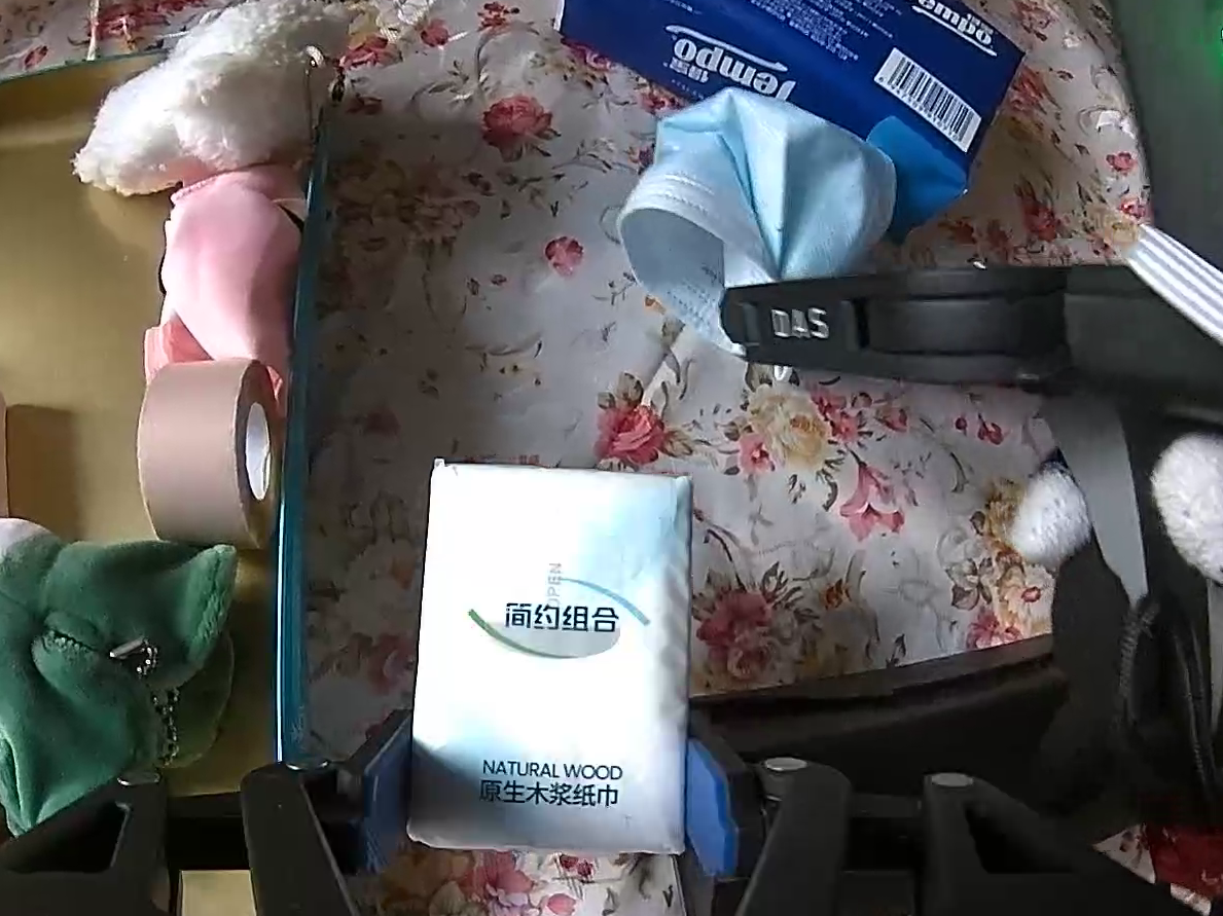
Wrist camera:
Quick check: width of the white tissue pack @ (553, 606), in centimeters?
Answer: around 4.7 cm
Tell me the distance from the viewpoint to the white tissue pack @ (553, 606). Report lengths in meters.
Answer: around 0.135 m
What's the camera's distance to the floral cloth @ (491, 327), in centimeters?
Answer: around 24.0 cm
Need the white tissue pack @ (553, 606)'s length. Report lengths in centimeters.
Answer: around 6.8 cm
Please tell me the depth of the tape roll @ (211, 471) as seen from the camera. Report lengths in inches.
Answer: around 6.4 in
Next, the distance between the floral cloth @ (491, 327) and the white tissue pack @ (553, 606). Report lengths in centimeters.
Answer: around 13.4 cm
